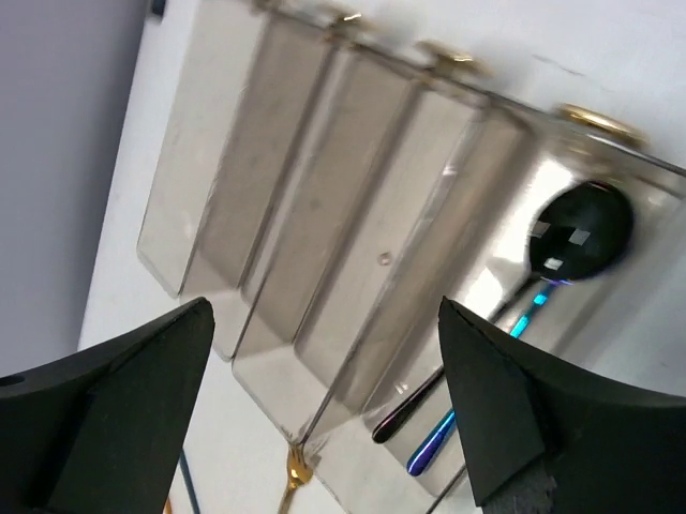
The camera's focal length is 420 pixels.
> distance camera the point at <179, 259>
Reply in plain English.
Approximately 37.1 cm.
> Looking at this photo, what's the depth of the point at <191, 320>? Reply in plain English.
Looks like 12.9 cm.
> Find the depth of the point at <389, 439>. Reply in plain English.
Somewhere near 28.7 cm.
> How far away from the viewer does the point at <53, 353> sit? Reply in plain English.
The depth is 62.2 cm.
